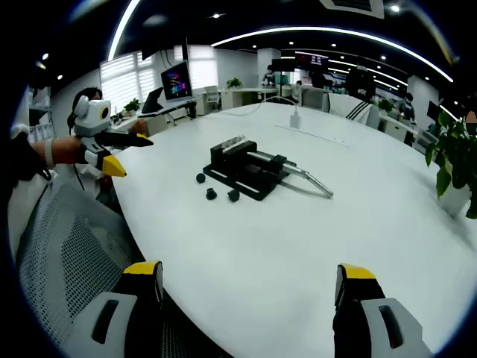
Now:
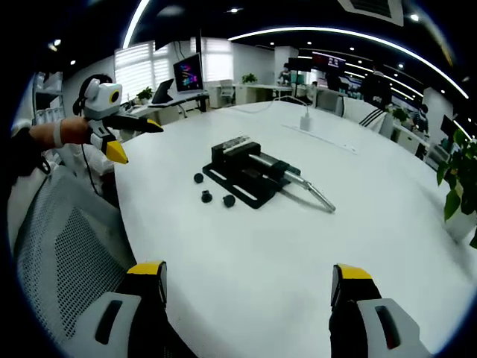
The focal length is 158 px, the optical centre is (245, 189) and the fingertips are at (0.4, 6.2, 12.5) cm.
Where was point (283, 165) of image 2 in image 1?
[281, 159]
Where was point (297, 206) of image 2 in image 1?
[297, 195]
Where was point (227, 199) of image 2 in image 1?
[232, 194]
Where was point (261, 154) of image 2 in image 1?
[258, 151]
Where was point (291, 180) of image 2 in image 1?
[289, 171]
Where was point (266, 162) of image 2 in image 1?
[264, 158]
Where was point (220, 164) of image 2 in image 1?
[221, 163]
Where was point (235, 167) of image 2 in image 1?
[235, 165]
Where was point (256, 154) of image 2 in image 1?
[253, 152]
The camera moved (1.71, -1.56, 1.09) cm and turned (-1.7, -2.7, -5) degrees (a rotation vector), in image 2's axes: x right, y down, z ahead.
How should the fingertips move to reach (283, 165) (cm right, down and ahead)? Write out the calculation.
Match in image 1: (281, 159)
Lens distortion: small
With the camera's turn undone = (281, 159) rotated by (1.7, 2.7, 5) degrees = (292, 157)
Shift in x = 292 - 283 = 9 px, too small to triangulate
Depth by eye ≈ 24.3 cm
Right of the camera ≈ 6.0 cm
Down from the camera ≈ -3.7 cm
Offset = (right, down, depth) - fingertips = (6.0, -3.7, 24.3) - (0.4, 6.2, 12.5) = (5.6, -9.9, 11.8) cm
If I closed now, would that point be between the fingertips? no
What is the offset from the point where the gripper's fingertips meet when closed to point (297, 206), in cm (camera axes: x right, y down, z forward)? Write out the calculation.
Match in image 1: (297, 195)
Lens distortion: small
With the camera's turn undone = (297, 195) rotated by (1.7, 2.7, 5) degrees = (305, 195)
Shift in y = 195 - 206 = -11 px
Pixels from centre = 195 - 189 = 6 px
Depth = (focal length × move down - pixels from centre × move ahead) / shift = (158 × (-1.56) - 6 × 1.09) / (-11) = (-246.48 - 6.54) / (-11) = -253.02 / (-11) = 23.0 cm
Right of the camera ≈ 7.9 cm
Down from the camera ≈ 2.5 cm
Offset = (right, down, depth) - fingertips = (7.9, 2.5, 23.0) - (0.4, 6.2, 12.5) = (7.5, -3.7, 10.5) cm
If I closed now, would that point be between the fingertips? no
